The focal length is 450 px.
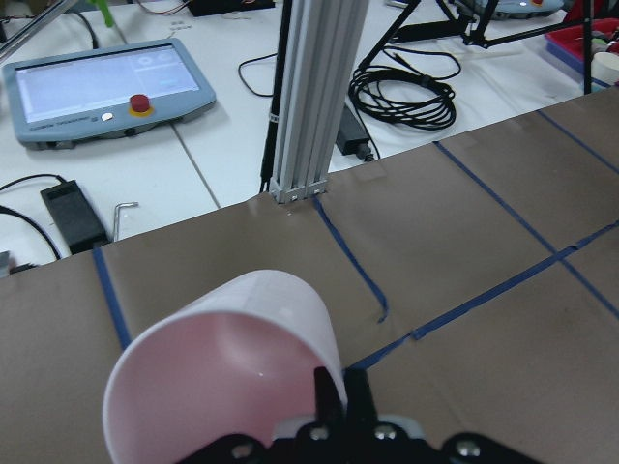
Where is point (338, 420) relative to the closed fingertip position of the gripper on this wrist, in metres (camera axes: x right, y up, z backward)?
(-0.005, 0.006, 0.038)

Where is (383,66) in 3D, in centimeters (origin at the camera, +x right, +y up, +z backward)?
(14.7, 34.5, -92.1)

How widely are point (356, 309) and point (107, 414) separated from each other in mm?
344

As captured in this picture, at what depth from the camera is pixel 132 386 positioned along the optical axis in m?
0.156

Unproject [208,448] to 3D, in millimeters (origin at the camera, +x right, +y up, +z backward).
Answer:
(-24, -51, -106)

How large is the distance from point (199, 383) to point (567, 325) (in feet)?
1.467

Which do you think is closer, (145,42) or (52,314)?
(52,314)

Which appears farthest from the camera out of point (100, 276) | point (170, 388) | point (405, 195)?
point (405, 195)

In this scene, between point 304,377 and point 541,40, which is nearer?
point 304,377

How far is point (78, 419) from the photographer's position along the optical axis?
0.363 meters

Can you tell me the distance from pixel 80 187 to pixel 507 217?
0.580 metres

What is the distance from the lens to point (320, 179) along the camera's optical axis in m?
0.543

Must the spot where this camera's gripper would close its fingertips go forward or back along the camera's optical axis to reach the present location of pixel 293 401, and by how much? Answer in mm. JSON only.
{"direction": "forward", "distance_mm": 48}

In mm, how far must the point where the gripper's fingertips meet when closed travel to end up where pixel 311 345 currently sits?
32

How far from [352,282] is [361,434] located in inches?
14.74

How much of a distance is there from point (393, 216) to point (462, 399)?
9.12 inches

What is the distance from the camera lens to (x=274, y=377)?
8.46 inches

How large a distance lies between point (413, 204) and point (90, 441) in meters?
0.433

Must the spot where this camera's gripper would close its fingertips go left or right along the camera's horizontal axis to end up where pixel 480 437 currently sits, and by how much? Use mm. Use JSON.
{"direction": "right", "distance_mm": 28}

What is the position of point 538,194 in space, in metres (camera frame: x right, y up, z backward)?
(0.319, 0.055, -0.632)

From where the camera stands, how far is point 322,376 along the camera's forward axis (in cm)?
15.0

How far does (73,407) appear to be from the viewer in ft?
1.208

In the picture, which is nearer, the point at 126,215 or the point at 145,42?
the point at 126,215

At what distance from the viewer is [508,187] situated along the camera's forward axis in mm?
633

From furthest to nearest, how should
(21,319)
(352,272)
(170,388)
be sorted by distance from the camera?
(352,272)
(21,319)
(170,388)

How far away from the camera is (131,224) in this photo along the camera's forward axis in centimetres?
59.1

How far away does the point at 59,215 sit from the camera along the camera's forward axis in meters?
0.547
